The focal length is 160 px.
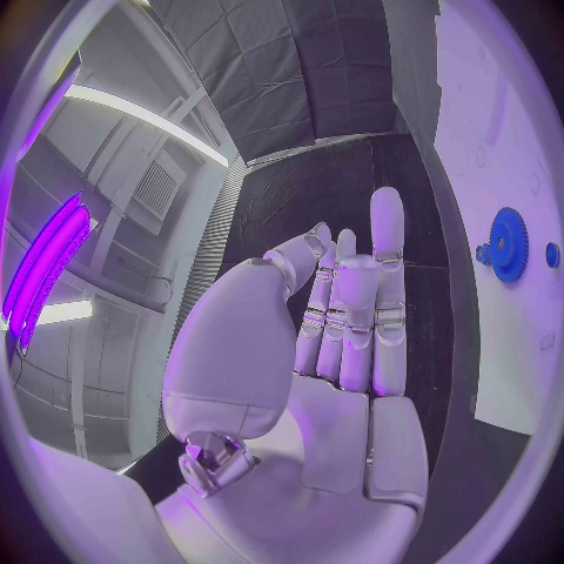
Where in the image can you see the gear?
[508, 243]

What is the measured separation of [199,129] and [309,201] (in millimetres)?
2201

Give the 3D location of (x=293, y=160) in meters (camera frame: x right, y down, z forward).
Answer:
(0.068, -0.821, 1.167)

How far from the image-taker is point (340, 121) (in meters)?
0.958

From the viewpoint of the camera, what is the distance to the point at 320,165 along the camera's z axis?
1027 millimetres

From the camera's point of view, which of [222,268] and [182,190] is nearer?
[222,268]

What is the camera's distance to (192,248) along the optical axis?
1.350 m

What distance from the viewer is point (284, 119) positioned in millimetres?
991

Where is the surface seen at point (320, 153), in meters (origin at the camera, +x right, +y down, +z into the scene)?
(0.278, -0.825, 1.076)

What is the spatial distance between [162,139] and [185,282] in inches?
46.40

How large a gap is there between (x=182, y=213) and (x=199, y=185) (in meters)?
0.391

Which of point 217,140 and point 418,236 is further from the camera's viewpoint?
point 217,140

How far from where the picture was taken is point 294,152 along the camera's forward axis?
3.947 ft

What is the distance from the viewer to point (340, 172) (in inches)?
36.83

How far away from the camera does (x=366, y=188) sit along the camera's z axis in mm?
821

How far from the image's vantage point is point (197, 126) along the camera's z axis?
1721 millimetres

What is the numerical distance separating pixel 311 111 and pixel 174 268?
1.685 meters

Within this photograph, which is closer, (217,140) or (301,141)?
(301,141)
